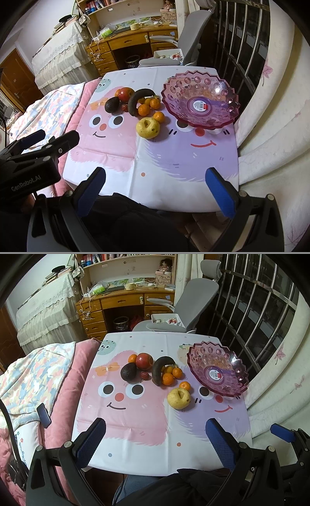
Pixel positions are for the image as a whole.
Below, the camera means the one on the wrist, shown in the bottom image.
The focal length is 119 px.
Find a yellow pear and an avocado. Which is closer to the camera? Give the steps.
Yellow pear: pixel (178, 398), depth ≈ 34.1 cm
Avocado: pixel (128, 372), depth ≈ 40.5 cm
Depths: 34.1 < 40.5
Closer: yellow pear
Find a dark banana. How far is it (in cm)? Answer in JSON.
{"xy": [159, 370], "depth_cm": 40.2}
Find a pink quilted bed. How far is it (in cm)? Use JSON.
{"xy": [67, 396], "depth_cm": 55.0}
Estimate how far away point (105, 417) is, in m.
0.37
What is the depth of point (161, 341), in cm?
56.5
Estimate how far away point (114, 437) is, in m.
0.33
